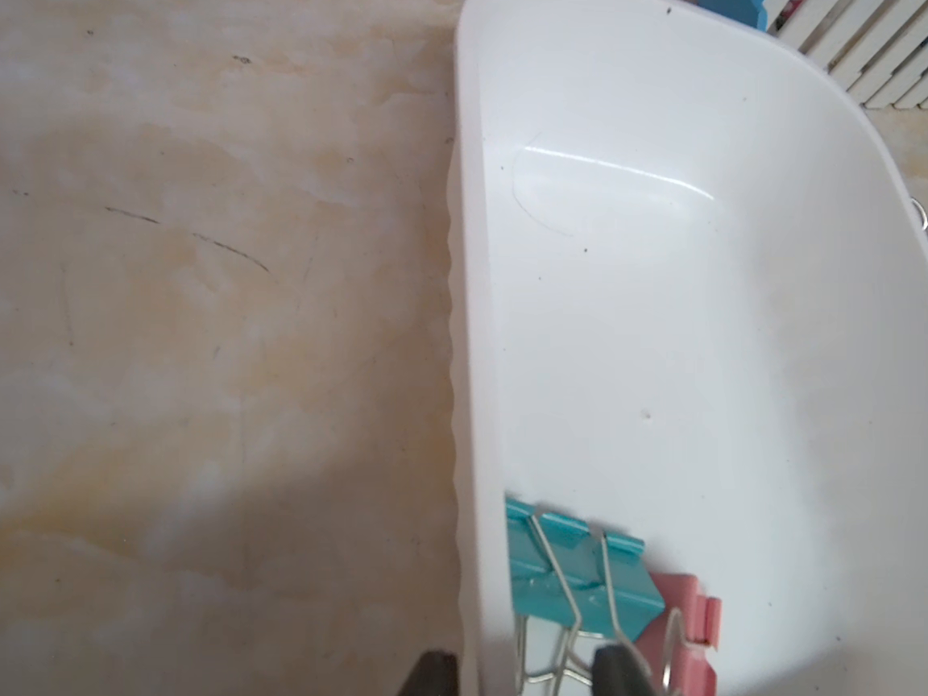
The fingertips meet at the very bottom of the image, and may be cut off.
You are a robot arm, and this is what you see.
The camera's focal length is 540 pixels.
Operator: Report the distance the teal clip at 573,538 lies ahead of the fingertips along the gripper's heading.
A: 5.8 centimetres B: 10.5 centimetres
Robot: A
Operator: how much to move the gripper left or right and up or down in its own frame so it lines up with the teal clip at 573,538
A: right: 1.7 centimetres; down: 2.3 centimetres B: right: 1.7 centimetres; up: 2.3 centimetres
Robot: A
